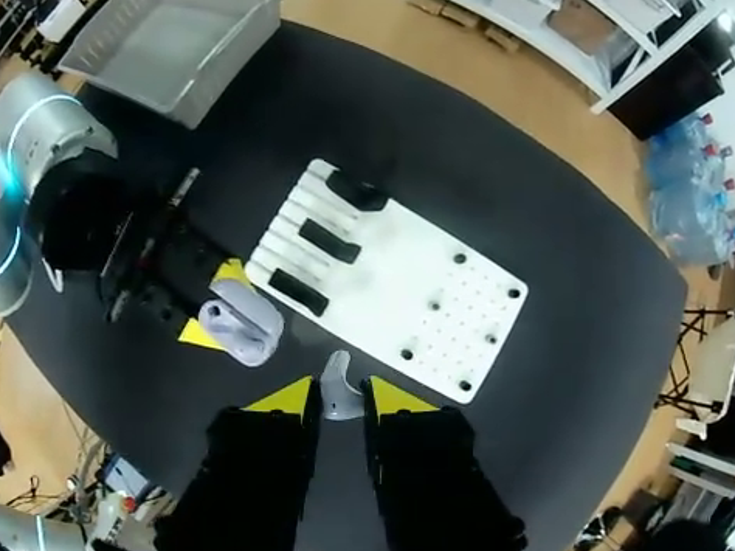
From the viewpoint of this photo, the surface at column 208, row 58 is 27.8 cm away.
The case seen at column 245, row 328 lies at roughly 17.9 cm from the camera.
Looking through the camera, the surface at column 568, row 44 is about 106.9 cm away.
